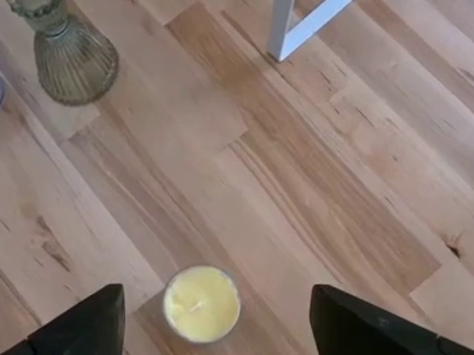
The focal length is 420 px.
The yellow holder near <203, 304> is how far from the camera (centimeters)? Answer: 27.6 cm
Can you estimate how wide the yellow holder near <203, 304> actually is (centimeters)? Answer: 5.1 cm
